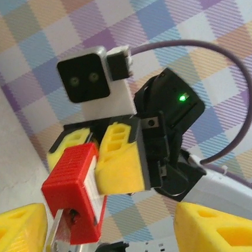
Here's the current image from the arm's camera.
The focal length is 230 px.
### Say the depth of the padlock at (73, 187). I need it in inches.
4.2 in

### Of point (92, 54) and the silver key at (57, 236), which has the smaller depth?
The silver key at (57, 236)

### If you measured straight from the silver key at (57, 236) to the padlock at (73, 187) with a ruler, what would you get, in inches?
0.9 in

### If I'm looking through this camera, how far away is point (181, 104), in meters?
0.279 m

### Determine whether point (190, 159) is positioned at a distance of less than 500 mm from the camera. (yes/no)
Yes

